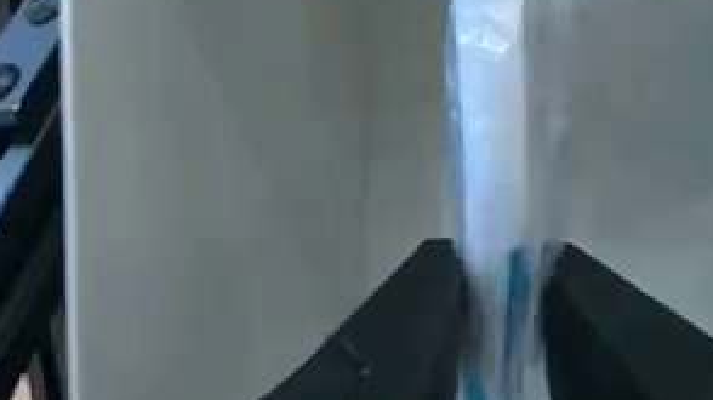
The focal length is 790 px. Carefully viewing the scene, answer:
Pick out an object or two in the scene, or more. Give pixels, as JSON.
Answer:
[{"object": "blue-handled toothbrush", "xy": [471, 59]}]

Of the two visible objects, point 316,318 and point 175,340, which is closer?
point 175,340

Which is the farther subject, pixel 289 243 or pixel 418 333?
pixel 289 243

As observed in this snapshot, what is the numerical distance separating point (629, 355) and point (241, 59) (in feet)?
0.305

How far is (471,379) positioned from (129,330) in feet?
0.193

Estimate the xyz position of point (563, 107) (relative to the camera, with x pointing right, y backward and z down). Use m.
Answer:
(0.043, -0.159, -0.019)

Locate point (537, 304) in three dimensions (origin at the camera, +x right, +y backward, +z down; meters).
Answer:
(0.021, -0.092, 0.012)

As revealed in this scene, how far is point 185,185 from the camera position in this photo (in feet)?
0.435

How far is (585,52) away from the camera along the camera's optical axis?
0.503 ft

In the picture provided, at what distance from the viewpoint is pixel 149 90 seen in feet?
0.397

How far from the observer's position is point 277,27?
5.82 inches

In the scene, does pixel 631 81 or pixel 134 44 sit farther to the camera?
pixel 631 81

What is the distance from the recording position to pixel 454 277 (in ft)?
0.288

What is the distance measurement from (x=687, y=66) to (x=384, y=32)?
66 millimetres

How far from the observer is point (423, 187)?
0.184 meters

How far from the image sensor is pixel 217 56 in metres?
0.134

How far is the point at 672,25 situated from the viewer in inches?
5.68

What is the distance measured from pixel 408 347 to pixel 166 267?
0.070 m
